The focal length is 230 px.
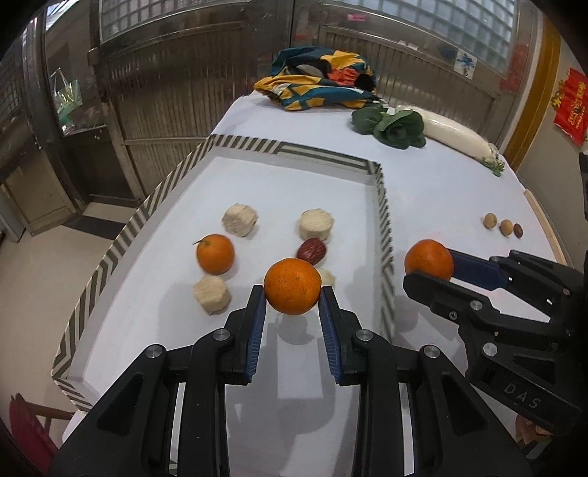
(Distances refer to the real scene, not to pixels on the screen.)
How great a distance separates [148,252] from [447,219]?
1.176 ft

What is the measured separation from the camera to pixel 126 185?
1128mm

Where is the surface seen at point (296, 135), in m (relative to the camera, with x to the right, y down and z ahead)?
(0.008, -0.176, 0.353)

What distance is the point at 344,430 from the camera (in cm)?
11.1

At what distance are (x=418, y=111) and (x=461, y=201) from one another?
0.841 ft

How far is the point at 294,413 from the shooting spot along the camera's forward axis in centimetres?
12.0

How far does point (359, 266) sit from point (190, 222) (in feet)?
0.563

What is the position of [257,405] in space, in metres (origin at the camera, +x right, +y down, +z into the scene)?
(-0.023, 0.112, 0.122)

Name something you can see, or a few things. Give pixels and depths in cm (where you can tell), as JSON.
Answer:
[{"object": "pale chunk", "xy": [211, 299], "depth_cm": 15.1}, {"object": "tray", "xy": [279, 149], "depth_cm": 26.8}, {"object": "red chair", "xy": [28, 428]}, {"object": "orange", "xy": [293, 285], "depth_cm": 10.9}, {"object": "red date", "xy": [311, 250], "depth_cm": 18.4}]

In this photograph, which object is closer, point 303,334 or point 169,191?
point 303,334

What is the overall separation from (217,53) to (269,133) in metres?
0.457

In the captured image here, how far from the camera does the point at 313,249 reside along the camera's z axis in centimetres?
18.5

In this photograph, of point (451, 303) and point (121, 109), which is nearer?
point (451, 303)

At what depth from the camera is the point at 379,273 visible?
0.195 meters

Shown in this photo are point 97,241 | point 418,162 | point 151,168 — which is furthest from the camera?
point 97,241

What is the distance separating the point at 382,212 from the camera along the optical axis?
21.3 cm

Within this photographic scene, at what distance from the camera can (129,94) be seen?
0.585 metres

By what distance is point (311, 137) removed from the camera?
35.2cm
